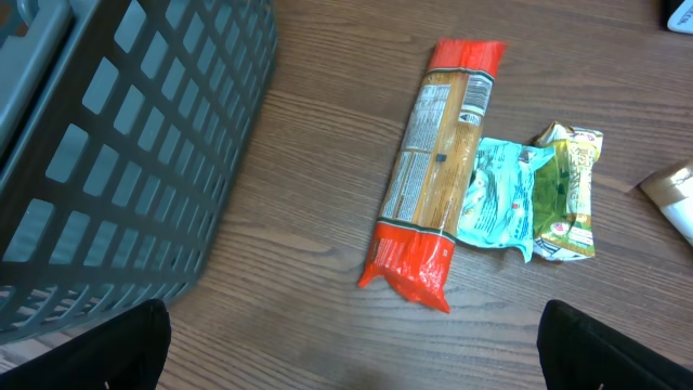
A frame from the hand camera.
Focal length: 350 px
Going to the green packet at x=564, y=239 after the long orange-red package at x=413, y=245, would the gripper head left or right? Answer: right
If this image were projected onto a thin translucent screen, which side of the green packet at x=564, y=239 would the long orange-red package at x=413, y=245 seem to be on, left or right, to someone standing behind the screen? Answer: right
